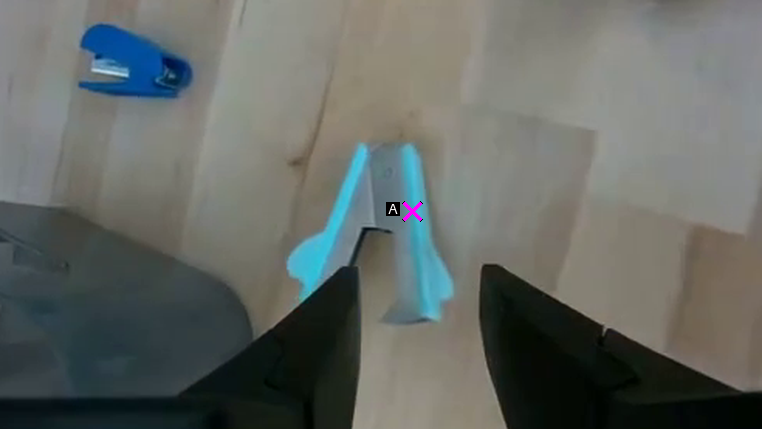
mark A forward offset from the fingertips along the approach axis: 0.049 m.
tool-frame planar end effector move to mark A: Left: 0.002 m and up: 0.000 m.
